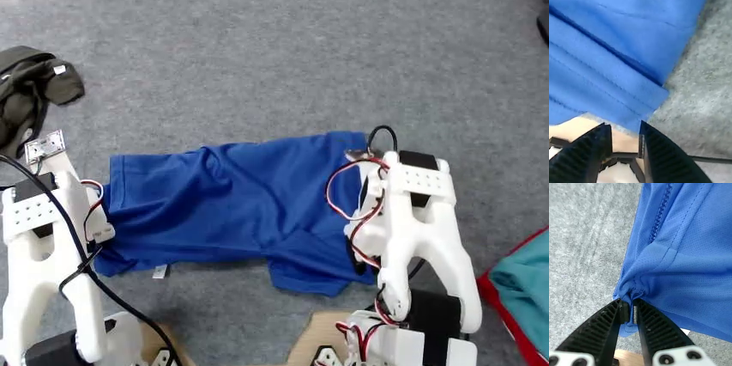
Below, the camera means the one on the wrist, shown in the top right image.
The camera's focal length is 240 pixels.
Along the camera's viewing axis, the blue shirt @ 568,51 is 12 centimetres out.
From the viewpoint of this photo, point 581,121 is 17 centimetres away.
The direct distance between point 668,77 and the blue shirt @ 568,51 works out to 5 centimetres.
From the viewpoint of this photo, point 573,114 is 14 centimetres away.
distance from point 680,156 to point 632,96 is roughly 4 centimetres
Measured in 3D, the distance from point 554,43 to point 573,114 is 4 centimetres.
Of point 554,43 and point 718,2, the one with the larger depth is point 554,43.
